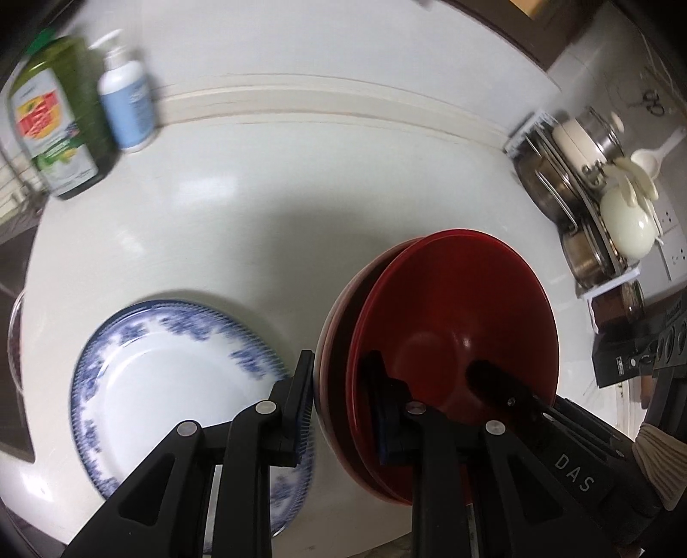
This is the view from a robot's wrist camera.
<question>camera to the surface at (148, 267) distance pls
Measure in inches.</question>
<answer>Approximately 8.1 inches.</answer>
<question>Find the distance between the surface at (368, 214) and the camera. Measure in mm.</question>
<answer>291 millimeters or so.</answer>
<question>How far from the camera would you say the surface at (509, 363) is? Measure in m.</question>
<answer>I'd estimate 0.139 meters.</answer>
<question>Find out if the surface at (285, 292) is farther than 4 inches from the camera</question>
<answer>Yes.</answer>
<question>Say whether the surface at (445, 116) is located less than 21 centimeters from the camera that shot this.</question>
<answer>No.</answer>
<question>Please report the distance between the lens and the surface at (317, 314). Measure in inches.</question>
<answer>Approximately 9.3 inches.</answer>
